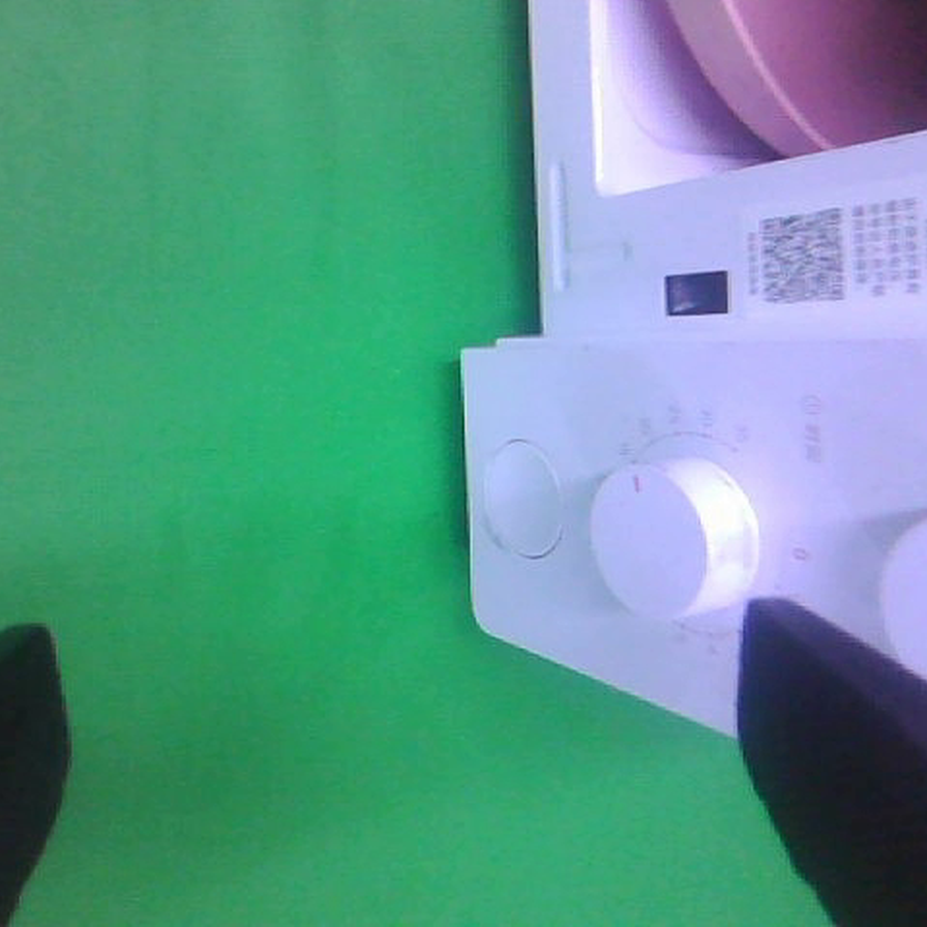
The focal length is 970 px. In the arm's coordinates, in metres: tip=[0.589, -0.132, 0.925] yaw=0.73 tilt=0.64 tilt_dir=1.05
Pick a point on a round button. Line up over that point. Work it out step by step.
Round button: pixel (523, 498)
Where the gripper would land: (27, 468)
Offset right in the image ≈ 0.118 m
Offset up in the image ≈ -0.013 m
Image right, in the arm's axes = (cos(yaw), sin(yaw)) = (cos(0.73), sin(0.73)) = (0.745, 0.667)
Image up, in the arm's axes = (-sin(yaw), cos(yaw)) = (-0.667, 0.745)
Move = offset right · image right + offset up · image up = 0.118 · (0.745, 0.667) + (-0.013) · (-0.667, 0.745) = (0.097, 0.069) m
New position = tip + move = (0.589, -0.132) + (0.097, 0.069) = (0.686, -0.063) m
Distance to move = √(0.097² + 0.069²) = 0.119 m
Already lined up (within 0.02 m)? 0.119 ≥ 0.02, so no
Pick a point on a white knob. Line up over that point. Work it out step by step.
White knob: pixel (676, 538)
Where the gripper would land: (27, 468)
Offset right in the image ≈ 0.105 m
Offset up in the image ≈ -0.008 m
Image right, in the arm's axes = (cos(yaw), sin(yaw)) = (cos(0.73), sin(0.73)) = (0.745, 0.667)
Image up, in the arm's axes = (-sin(yaw), cos(yaw)) = (-0.667, 0.745)
Move = offset right · image right + offset up · image up = 0.105 · (0.745, 0.667) + (-0.008) · (-0.667, 0.745) = (0.084, 0.064) m
New position = tip + move = (0.589, -0.132) + (0.084, 0.064) = (0.673, -0.068) m
Distance to move = √(0.084² + 0.064²) = 0.106 m
Already lined up (within 0.02 m)? 0.106 ≥ 0.02, so no
